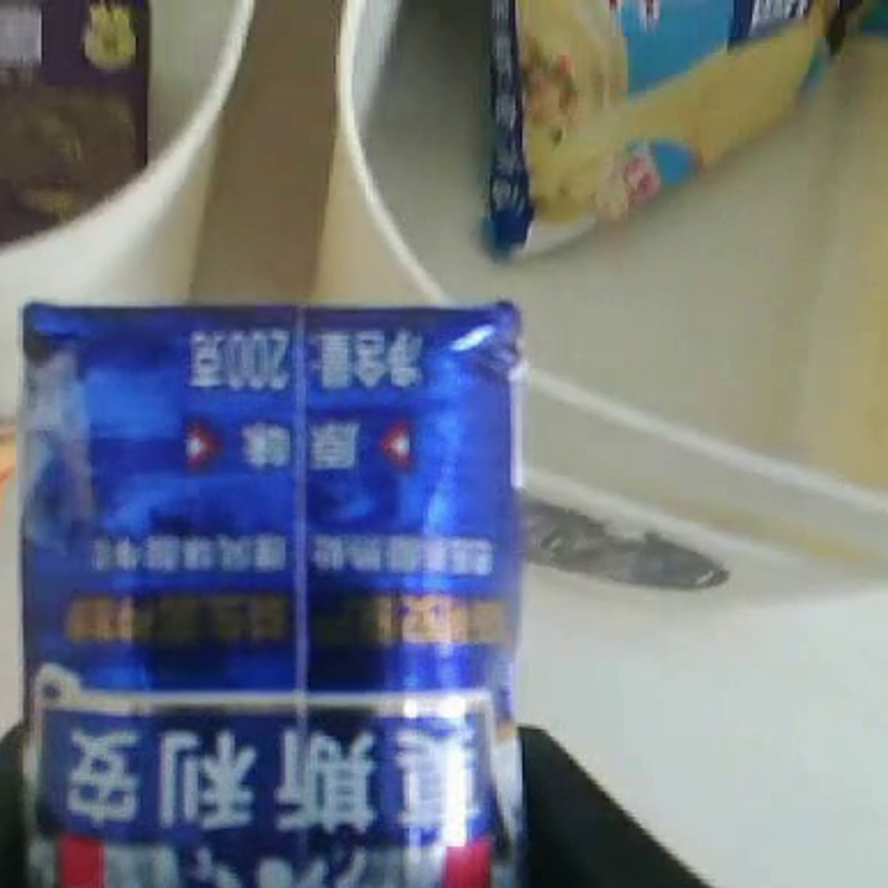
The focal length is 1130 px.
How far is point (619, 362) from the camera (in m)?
0.33
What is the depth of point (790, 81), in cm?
31.4
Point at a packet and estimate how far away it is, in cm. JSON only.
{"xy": [274, 541], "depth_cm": 8.6}
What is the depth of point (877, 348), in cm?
32.5
